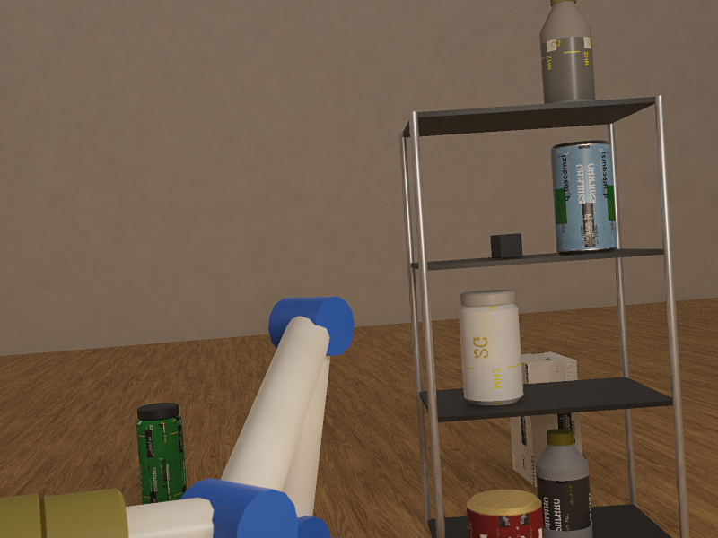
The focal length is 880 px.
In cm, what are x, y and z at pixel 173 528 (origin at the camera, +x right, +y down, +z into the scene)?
(-11.2, 15.7, 53.0)

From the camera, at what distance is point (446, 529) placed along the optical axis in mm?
1059

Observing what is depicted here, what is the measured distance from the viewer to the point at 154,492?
1204 mm

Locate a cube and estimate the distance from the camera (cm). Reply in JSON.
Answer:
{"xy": [506, 246], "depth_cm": 102.0}

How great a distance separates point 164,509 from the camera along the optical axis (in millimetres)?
538

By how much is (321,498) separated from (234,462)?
67.6 cm

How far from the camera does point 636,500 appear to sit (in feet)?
3.627

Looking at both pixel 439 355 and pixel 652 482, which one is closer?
pixel 652 482

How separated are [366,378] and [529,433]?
44.18 inches

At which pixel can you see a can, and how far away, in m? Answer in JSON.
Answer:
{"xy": [583, 197], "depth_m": 0.947}

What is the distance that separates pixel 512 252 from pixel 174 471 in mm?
559

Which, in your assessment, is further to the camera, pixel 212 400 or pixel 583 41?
pixel 212 400

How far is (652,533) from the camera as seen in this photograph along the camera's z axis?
0.998 meters

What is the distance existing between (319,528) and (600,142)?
1.651ft

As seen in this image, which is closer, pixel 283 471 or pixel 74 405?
pixel 283 471

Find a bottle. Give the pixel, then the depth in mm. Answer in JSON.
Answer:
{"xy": [564, 488], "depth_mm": 979}

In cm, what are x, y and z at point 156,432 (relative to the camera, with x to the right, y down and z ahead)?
(-27.7, 22.4, 120.1)

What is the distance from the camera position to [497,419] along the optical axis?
170.7cm

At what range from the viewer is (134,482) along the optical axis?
140.6 cm

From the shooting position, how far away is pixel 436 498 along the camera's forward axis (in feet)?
3.049
